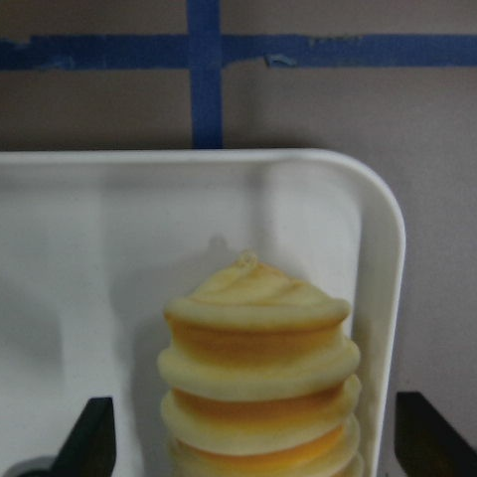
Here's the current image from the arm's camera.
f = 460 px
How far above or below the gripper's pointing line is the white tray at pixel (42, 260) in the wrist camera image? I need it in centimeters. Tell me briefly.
5.0cm up relative to the gripper axis.
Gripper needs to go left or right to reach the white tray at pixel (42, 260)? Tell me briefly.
Left for the white tray at pixel (42, 260).
